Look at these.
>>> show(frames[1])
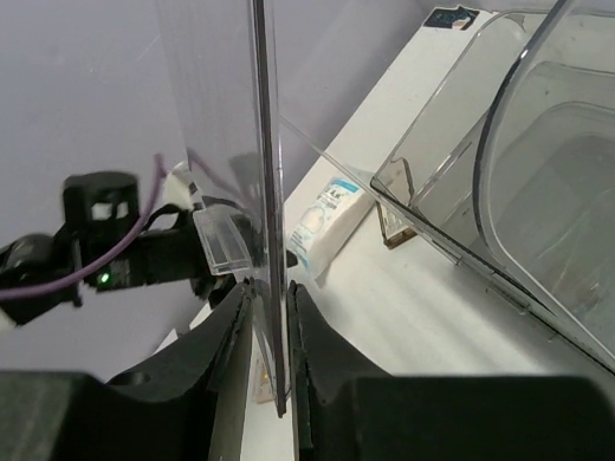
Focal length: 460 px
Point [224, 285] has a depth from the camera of forty-seven centimetres.
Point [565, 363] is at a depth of thirty-seven centimetres.
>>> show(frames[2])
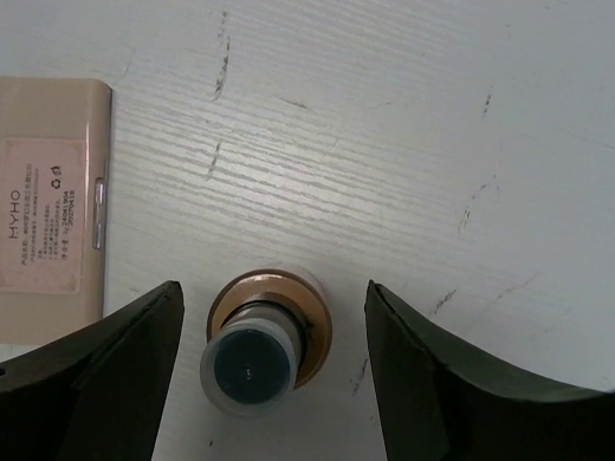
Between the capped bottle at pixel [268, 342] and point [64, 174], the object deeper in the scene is point [64, 174].
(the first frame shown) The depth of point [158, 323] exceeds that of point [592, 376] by fifty-two centimetres.
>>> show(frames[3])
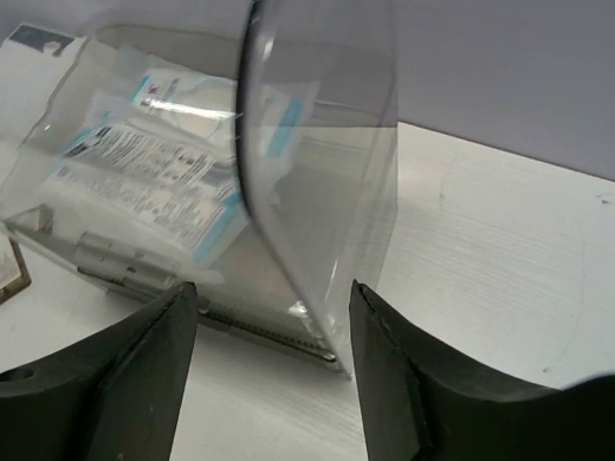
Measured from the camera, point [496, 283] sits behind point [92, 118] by six centimetres.
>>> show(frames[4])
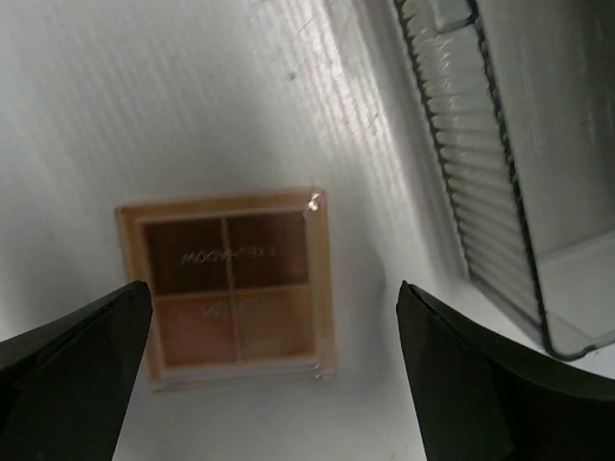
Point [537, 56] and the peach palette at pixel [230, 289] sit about twelve centimetres from each other.
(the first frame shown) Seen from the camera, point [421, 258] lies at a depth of fifty-four centimetres.
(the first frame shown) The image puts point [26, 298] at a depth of forty centimetres.
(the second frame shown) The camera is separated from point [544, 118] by eighteen centimetres.
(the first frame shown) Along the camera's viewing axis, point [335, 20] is seventy-seven centimetres out.
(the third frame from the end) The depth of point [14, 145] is eighteen centimetres.
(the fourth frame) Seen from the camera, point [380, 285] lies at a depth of sixteen centimetres.
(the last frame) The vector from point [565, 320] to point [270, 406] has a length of eleven centimetres.
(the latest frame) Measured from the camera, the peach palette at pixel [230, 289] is fifteen centimetres away.
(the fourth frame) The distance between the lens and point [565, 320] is seventeen centimetres.
